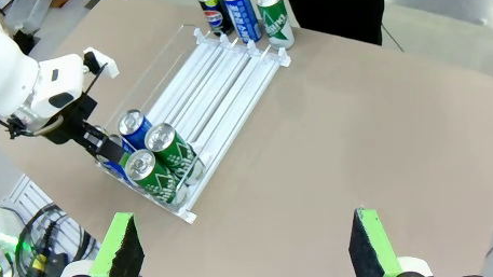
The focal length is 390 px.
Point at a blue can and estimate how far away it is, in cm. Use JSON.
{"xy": [133, 125], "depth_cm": 61.6}
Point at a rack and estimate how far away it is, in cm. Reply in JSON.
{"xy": [203, 87], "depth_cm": 81.0}
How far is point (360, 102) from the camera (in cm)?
69.2
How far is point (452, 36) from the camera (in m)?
1.824
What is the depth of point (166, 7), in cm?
102.4
